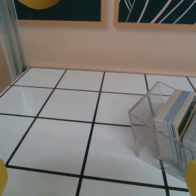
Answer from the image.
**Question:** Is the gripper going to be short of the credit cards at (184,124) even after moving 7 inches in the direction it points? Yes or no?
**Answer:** No

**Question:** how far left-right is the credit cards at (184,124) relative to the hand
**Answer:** 4.0 inches to the right

